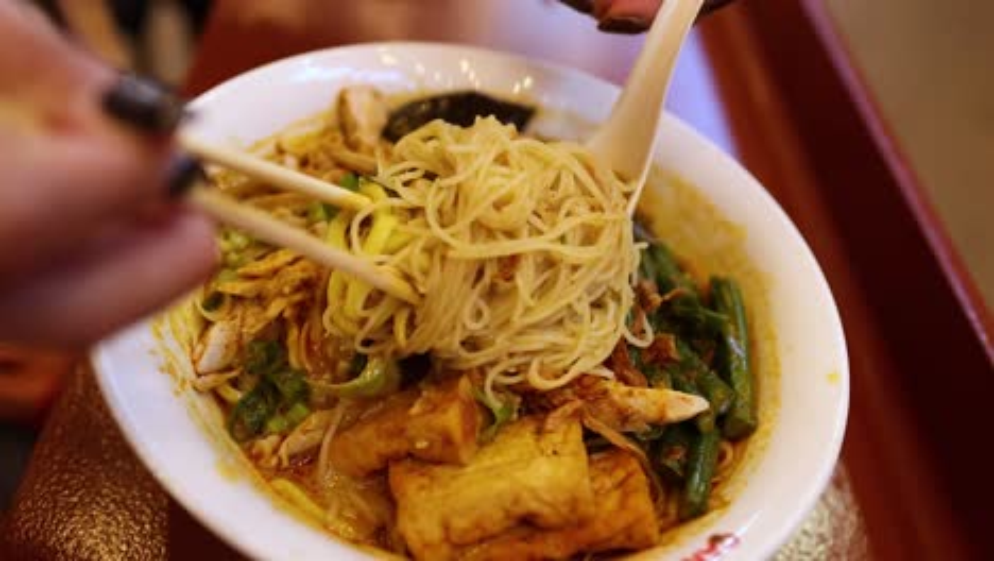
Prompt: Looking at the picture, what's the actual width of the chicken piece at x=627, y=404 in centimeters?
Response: 1.3 centimetres.

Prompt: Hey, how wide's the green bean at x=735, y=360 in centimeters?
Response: 0.9 centimetres.

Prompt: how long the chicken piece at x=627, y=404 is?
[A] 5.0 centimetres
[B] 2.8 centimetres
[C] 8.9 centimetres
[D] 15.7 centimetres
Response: [A] 5.0 centimetres

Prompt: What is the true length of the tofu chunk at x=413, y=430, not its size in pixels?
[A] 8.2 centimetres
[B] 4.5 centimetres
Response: [B] 4.5 centimetres

